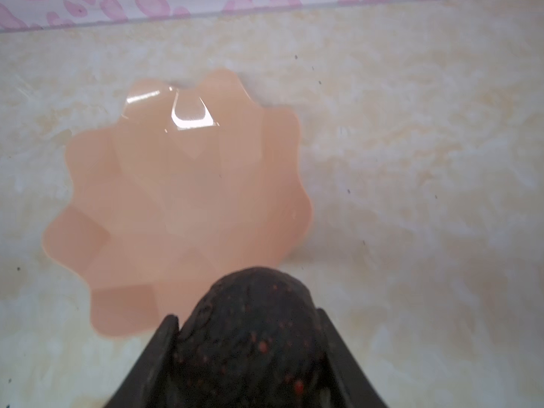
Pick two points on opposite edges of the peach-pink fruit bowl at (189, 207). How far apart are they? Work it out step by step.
Actual span: about 24.8 cm
Opposite edges: (56, 261), (297, 120)
Span in the image = sqrt((297 - 56)^2 + (261 - 120)^2) = 279 px
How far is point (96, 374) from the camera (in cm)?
23.9
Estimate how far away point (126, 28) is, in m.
0.431
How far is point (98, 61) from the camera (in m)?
0.407
